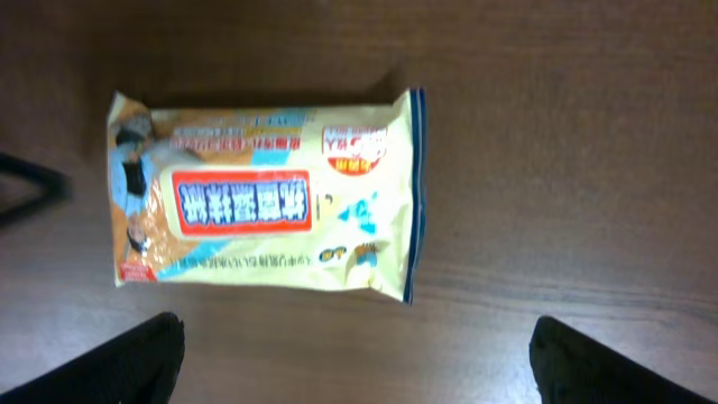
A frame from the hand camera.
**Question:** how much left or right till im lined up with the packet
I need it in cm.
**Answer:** The left-right offset of the packet with respect to the end effector is 5.5 cm left.

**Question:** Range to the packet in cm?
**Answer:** The range from the camera to the packet is 22.3 cm.

